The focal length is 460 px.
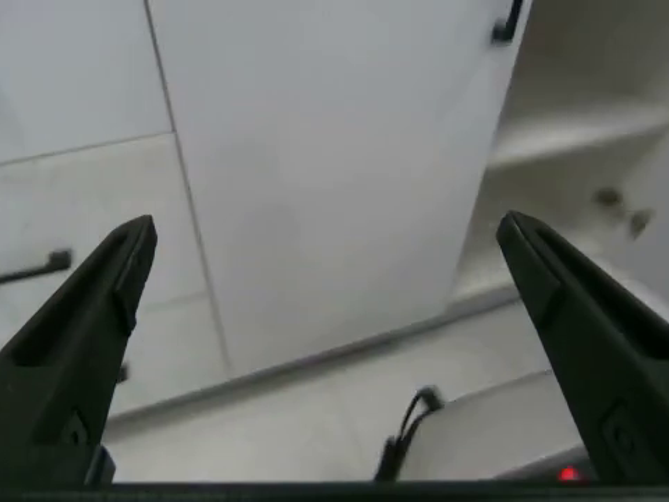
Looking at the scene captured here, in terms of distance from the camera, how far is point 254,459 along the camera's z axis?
28.93 inches

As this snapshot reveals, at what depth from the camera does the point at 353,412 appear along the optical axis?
80.5 centimetres

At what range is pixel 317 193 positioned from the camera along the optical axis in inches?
21.81

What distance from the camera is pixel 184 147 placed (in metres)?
0.450

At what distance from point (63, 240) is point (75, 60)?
188 mm

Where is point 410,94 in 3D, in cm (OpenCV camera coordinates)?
(8.4, -17.6, 51.9)

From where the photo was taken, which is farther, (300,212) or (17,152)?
(300,212)

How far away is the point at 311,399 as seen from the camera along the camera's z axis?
81.3cm

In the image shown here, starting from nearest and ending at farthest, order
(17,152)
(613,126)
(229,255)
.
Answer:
1. (17,152)
2. (229,255)
3. (613,126)

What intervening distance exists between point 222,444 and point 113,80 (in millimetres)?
594

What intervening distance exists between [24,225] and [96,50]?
193mm

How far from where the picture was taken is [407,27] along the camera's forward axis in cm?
46.9

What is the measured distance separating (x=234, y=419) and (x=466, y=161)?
0.560m

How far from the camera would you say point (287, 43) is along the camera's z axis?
1.411 ft

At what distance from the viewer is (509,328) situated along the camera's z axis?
0.947m

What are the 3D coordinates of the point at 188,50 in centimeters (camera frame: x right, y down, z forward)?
(-13.1, -17.9, 39.8)

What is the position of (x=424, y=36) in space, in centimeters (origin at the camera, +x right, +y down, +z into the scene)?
(9.2, -22.3, 48.3)

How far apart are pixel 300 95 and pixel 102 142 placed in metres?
0.200

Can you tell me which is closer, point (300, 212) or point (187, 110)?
point (187, 110)

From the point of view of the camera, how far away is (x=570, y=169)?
0.944 meters

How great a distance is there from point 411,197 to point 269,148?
220 mm

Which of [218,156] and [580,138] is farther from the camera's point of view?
[580,138]

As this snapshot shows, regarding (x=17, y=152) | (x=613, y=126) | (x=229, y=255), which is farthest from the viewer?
(x=613, y=126)
